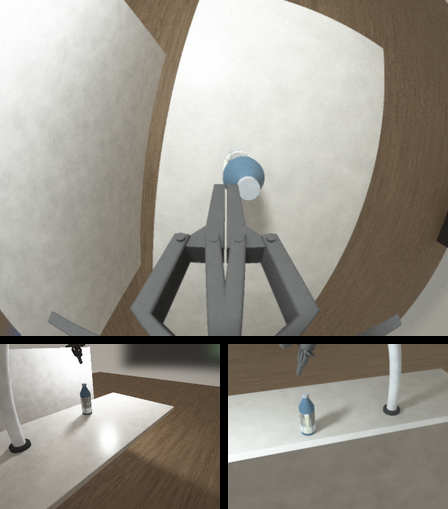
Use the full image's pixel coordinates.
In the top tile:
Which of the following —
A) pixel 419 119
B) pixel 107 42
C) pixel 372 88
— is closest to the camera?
pixel 372 88

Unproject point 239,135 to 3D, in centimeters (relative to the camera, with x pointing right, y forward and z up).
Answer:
(3.7, 43.4, 7.7)

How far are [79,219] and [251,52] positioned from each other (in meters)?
0.775

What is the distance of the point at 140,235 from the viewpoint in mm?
1197

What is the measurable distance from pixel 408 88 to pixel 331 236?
5.678ft

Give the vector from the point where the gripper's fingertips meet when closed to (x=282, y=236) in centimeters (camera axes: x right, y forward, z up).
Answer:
(16.6, 35.7, -17.8)

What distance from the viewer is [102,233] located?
0.685 metres

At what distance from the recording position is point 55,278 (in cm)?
35.1

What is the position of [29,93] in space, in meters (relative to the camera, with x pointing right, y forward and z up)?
(-0.448, 0.230, 0.173)

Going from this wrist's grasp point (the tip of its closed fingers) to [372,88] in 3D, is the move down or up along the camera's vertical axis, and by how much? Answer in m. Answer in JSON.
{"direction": "up", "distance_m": 0.261}

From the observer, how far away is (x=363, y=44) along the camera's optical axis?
14.85 inches

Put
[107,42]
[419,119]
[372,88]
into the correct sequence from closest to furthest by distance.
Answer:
[372,88]
[107,42]
[419,119]

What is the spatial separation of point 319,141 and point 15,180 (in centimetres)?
76.9

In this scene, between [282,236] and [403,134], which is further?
[403,134]

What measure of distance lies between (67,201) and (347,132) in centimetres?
87.9

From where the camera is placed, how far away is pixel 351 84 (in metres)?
0.405

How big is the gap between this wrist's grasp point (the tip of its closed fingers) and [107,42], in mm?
691

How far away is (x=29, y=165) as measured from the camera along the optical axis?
27.8cm

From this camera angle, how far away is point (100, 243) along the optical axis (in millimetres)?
666

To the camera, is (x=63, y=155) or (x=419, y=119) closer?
(x=63, y=155)

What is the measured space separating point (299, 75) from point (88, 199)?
0.812 m

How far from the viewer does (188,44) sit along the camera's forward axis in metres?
0.392

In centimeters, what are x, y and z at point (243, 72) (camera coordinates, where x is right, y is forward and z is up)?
(4.7, 40.7, 22.9)

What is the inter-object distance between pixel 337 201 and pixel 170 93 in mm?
1025

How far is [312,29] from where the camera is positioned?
37.8cm

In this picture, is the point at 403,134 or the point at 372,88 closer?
the point at 372,88

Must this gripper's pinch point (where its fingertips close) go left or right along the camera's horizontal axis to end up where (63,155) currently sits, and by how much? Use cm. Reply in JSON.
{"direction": "left", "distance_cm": 48.2}
